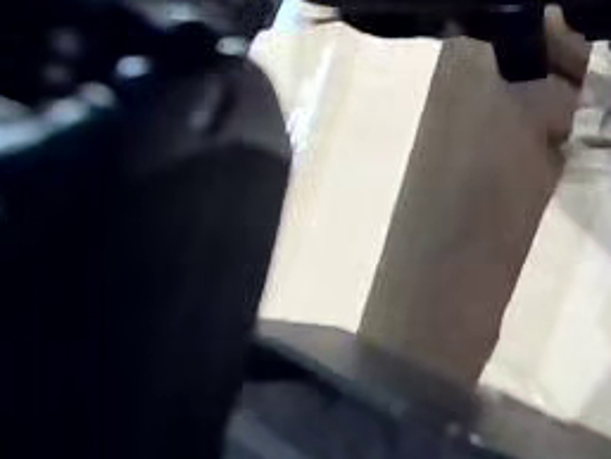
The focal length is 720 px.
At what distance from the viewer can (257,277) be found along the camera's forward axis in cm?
6.6

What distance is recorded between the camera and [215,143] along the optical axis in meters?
0.06

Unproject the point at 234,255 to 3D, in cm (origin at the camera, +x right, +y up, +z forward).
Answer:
(-0.5, -0.2, 6.2)

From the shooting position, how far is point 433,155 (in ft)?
0.67

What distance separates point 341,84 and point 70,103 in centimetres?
20.8

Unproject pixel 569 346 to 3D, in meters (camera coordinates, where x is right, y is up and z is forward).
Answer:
(0.065, -0.030, 0.174)

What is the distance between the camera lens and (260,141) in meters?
0.06

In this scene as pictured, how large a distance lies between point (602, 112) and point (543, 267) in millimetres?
46

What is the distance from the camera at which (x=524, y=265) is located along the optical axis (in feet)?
0.64

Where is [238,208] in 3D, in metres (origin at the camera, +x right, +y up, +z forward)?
(-0.005, 0.002, 0.062)

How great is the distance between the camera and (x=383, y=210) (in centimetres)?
21.7

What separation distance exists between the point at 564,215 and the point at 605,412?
0.173 feet

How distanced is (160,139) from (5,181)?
0.41 inches

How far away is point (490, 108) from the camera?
0.20 metres

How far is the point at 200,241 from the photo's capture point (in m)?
0.06

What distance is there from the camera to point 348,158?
23.8cm
